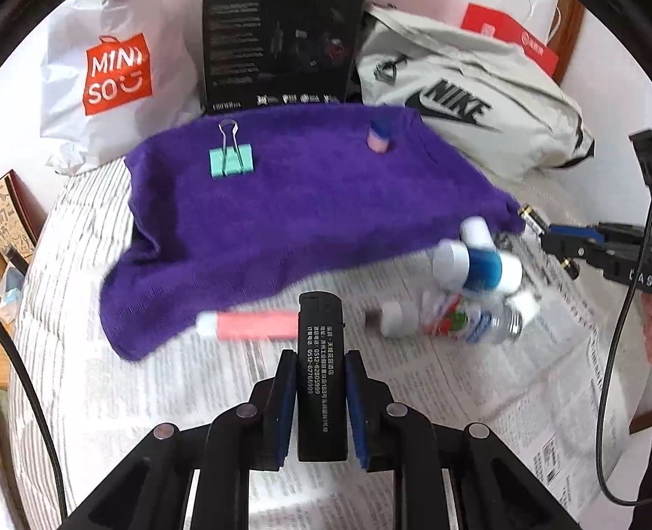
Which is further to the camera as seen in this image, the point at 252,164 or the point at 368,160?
the point at 368,160

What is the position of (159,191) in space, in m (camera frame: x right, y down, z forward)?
(-0.148, -0.069, 0.205)

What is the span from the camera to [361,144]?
307 mm

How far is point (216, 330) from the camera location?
156 millimetres

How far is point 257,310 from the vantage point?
6.86 inches

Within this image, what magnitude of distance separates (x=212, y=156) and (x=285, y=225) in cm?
11.0

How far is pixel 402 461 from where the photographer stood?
0.05 metres

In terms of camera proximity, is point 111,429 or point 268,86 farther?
point 268,86

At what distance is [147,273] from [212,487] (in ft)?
0.44

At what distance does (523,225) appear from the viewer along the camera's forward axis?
25.5 centimetres

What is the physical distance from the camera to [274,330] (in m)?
0.16

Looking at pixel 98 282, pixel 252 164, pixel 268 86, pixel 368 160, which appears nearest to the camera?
pixel 98 282

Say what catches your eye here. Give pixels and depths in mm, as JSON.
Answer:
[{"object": "green binder clip", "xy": [231, 158], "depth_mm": 241}, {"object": "purple towel", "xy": [302, 212], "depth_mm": 226}, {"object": "black lighter", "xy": [320, 372], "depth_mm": 106}, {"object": "pink tube", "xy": [253, 326], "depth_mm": 157}, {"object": "small pink-and-blue cap", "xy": [382, 133], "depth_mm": 277}]

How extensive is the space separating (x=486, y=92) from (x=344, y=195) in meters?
0.28

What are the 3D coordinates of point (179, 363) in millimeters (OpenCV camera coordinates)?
(-92, 60, 145)

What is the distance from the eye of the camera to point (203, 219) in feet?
0.69

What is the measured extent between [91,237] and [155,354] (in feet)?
0.51

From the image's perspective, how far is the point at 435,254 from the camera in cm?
21.1
